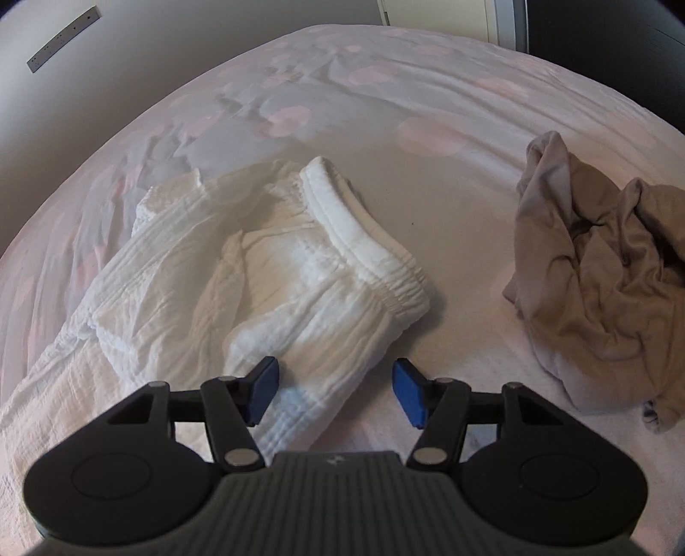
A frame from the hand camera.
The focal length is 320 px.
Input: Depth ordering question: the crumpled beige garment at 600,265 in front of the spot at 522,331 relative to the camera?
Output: yes
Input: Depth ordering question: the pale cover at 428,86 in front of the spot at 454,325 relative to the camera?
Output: no
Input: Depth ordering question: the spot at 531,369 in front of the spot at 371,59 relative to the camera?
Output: yes
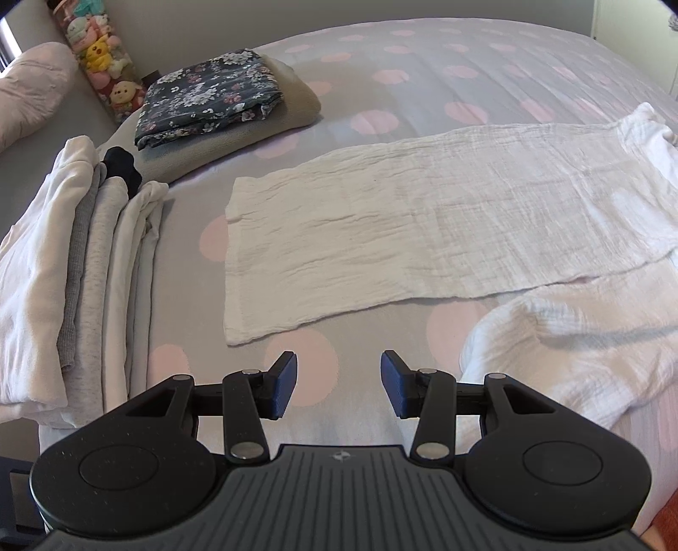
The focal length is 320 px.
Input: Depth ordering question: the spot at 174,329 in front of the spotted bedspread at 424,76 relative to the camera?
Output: yes
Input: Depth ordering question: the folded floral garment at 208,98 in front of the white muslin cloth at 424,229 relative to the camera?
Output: no
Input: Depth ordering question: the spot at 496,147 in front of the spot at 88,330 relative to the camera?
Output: no
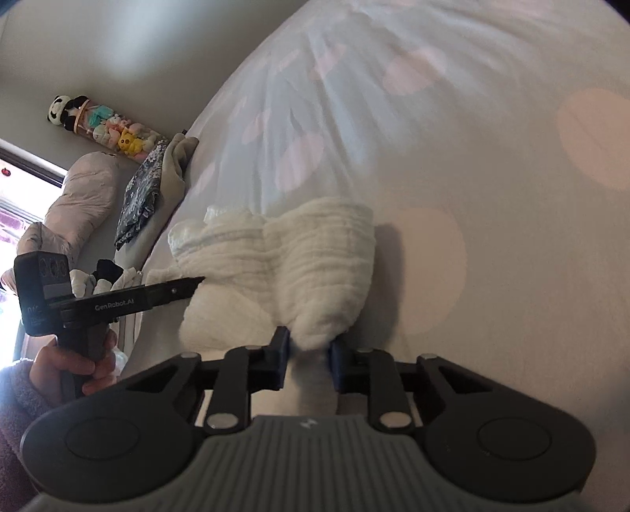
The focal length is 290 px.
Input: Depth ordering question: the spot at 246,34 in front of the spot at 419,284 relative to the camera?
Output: no
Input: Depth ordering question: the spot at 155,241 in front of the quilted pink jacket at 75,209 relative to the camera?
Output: yes
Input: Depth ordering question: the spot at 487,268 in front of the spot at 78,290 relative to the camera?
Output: yes
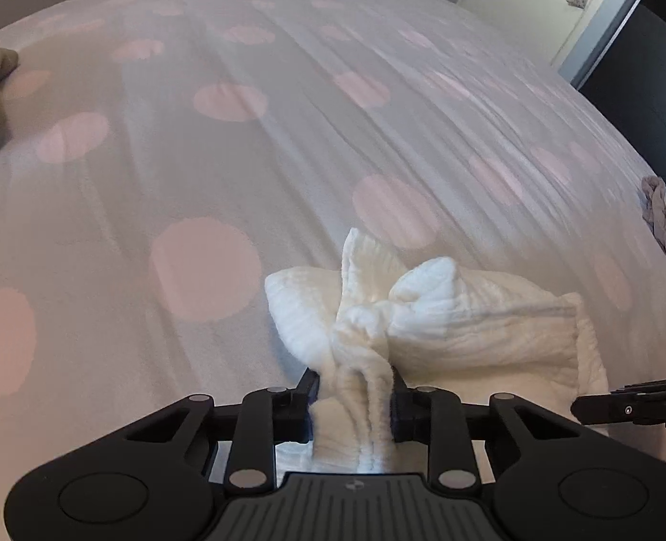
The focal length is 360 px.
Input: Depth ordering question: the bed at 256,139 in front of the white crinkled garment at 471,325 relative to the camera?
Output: no
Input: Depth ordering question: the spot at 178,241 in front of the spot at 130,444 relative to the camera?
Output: no
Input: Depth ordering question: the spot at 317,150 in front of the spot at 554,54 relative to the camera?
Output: yes
